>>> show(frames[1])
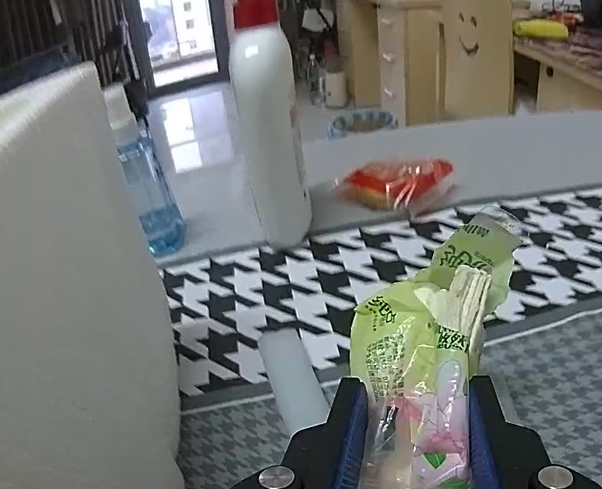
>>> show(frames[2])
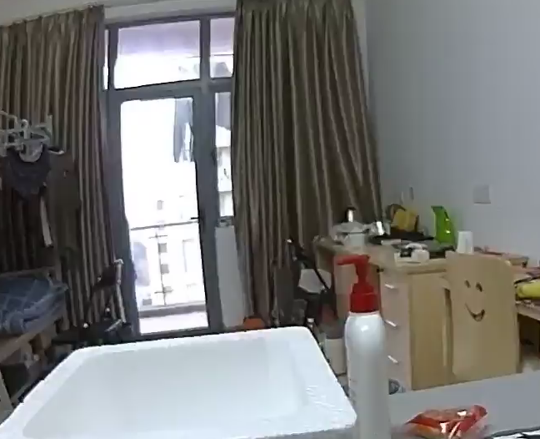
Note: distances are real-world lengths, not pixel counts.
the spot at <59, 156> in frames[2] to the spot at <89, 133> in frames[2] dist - 0.38m
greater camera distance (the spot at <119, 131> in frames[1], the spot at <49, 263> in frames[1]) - The spot at <119, 131> in frames[1]
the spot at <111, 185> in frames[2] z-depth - 3.97m
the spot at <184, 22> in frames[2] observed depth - 4.14m
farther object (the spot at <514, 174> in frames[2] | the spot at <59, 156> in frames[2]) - The spot at <59, 156> in frames[2]
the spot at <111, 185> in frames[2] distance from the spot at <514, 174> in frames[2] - 3.00m
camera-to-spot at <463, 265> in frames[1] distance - 0.14m
